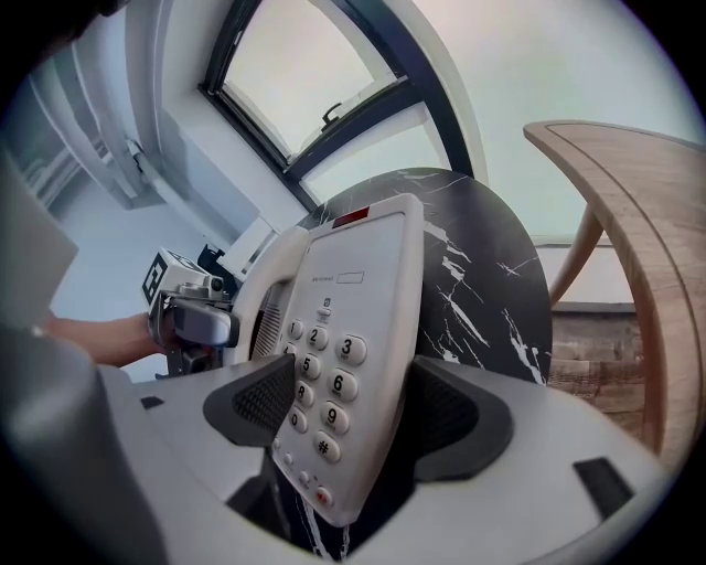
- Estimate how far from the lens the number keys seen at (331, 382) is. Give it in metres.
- 0.080 metres.
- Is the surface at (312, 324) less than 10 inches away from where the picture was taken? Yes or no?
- Yes.
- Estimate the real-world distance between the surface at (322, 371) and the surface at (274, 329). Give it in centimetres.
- 7.5 centimetres.
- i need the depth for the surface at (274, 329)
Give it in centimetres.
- 13.8 centimetres.
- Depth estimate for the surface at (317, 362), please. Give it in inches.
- 3.6 inches.
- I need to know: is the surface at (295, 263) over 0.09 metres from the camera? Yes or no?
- Yes.
